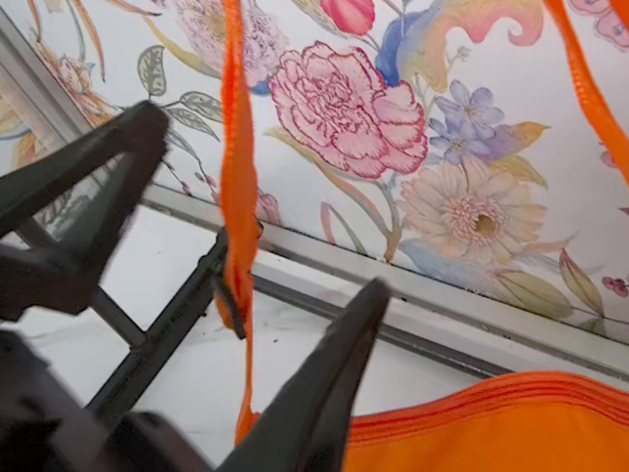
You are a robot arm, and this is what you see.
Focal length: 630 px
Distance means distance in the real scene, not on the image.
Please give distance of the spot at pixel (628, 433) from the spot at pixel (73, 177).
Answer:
My estimate is 0.298 m.
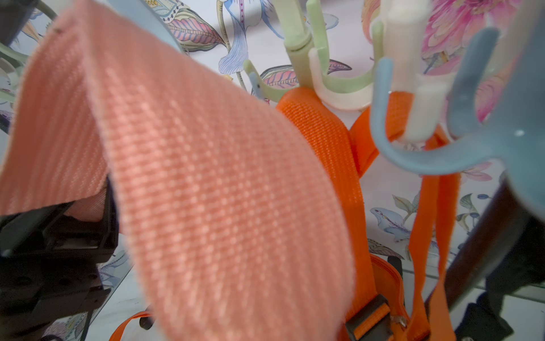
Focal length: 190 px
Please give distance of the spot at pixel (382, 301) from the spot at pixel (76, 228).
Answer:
My estimate is 0.253 m.
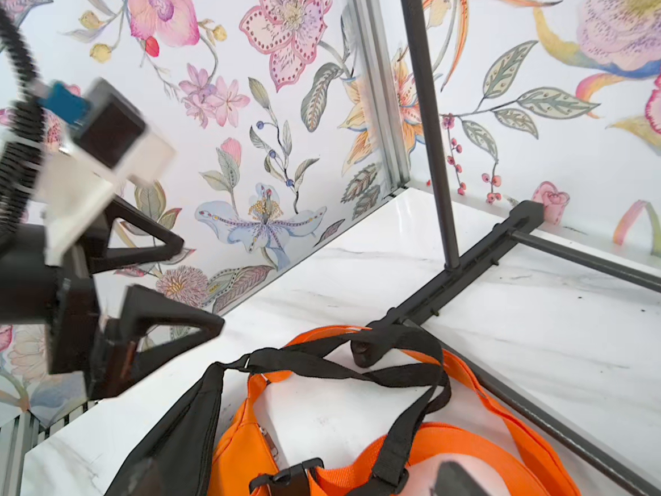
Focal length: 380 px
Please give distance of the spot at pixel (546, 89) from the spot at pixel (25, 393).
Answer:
My estimate is 0.804 m.
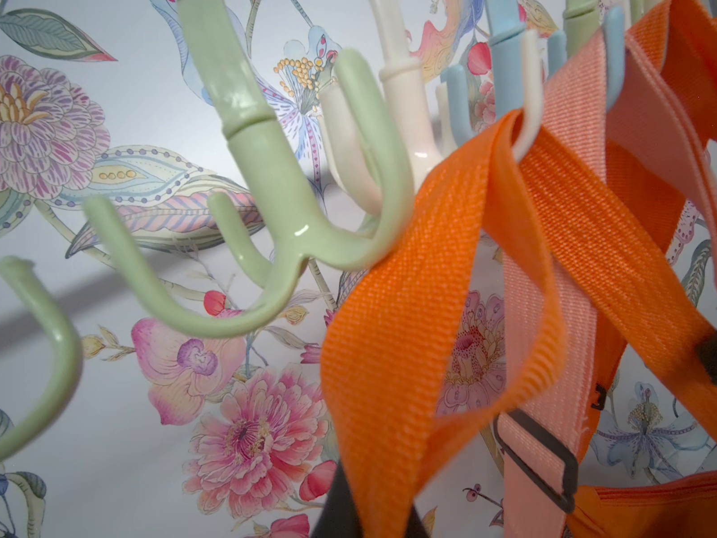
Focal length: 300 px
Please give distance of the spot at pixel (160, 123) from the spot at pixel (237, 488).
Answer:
My estimate is 0.287 m.
